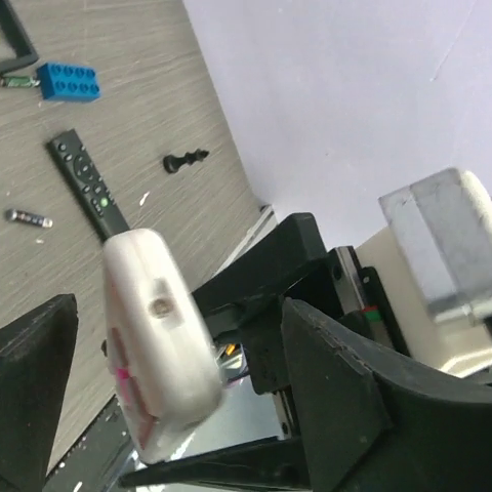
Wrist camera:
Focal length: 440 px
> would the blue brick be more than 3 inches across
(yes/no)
no
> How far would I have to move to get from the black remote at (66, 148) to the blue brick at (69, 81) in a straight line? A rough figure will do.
approximately 3 inches
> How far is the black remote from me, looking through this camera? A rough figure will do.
approximately 17 inches
